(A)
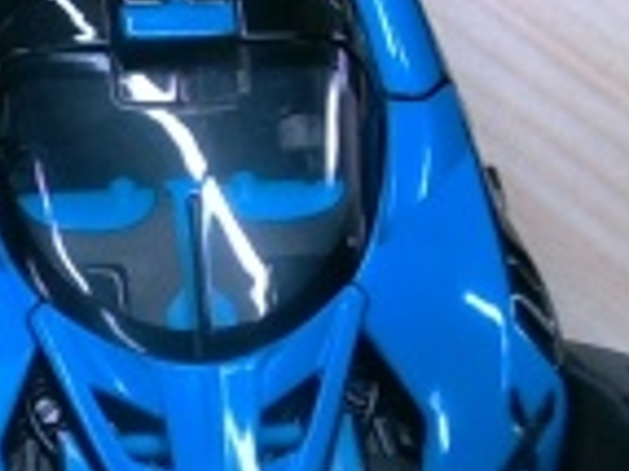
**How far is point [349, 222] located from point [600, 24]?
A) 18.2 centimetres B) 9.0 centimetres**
B

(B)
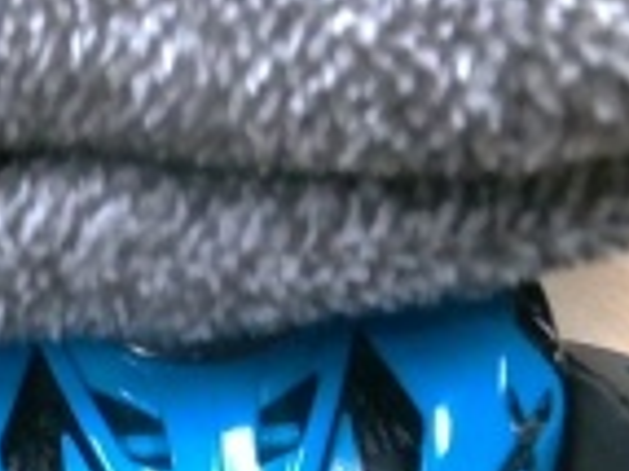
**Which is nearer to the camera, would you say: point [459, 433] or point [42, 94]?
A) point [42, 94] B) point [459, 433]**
A

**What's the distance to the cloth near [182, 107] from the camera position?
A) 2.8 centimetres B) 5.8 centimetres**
B

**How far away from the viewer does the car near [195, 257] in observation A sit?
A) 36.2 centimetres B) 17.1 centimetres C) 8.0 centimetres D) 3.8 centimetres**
C

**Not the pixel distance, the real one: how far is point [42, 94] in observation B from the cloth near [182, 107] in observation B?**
0.8 centimetres

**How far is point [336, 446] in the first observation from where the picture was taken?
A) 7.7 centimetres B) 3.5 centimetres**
A

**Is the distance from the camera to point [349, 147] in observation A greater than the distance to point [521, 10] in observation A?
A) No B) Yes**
A

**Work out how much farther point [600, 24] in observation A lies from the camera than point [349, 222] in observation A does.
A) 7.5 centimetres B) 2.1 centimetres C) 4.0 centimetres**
A

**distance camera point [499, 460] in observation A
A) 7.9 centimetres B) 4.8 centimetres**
A

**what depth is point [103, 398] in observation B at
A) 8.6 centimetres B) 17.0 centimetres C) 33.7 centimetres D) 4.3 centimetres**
A

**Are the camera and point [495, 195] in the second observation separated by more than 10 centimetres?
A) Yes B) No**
B

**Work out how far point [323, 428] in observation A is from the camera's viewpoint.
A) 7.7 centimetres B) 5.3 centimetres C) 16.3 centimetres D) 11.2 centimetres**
A

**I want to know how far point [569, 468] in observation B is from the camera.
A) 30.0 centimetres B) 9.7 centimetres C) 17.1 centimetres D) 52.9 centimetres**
B

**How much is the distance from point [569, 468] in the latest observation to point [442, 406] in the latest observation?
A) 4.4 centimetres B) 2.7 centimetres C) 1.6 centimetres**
C

